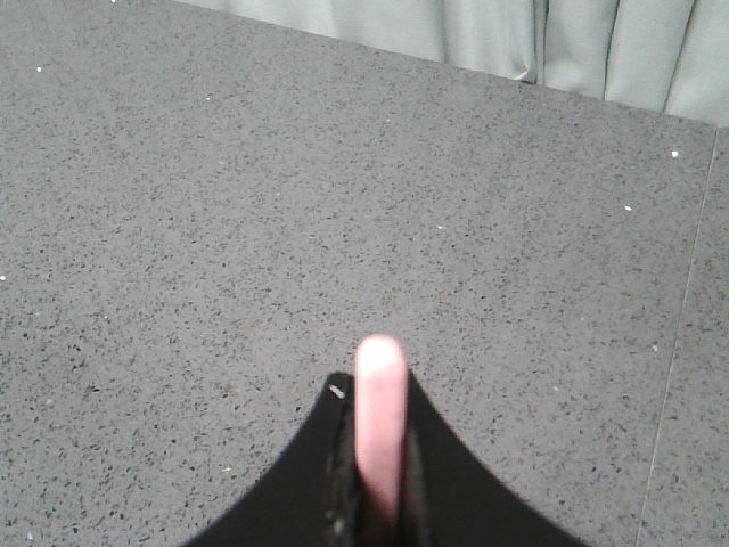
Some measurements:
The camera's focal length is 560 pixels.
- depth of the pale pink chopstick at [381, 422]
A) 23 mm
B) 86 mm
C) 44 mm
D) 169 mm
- B
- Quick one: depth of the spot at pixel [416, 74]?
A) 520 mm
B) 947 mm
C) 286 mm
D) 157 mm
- A
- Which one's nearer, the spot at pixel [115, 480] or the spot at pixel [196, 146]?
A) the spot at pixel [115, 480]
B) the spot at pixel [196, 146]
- A
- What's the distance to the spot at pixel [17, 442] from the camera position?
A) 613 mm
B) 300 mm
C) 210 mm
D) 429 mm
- B
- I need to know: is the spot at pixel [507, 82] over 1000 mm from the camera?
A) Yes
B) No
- B
